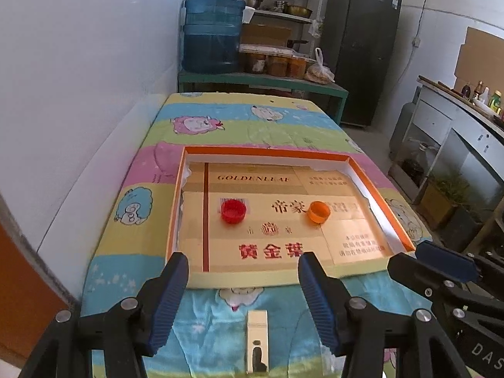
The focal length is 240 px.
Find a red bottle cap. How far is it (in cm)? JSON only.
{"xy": [234, 211], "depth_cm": 30.0}
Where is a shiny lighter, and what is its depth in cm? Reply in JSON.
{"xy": [257, 341], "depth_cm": 17.4}
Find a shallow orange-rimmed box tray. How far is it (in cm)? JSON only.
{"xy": [270, 151], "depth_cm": 39.2}
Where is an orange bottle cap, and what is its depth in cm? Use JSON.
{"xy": [318, 212], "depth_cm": 31.6}
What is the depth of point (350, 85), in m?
1.851
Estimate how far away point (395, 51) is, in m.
1.662
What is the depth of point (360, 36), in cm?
153.3
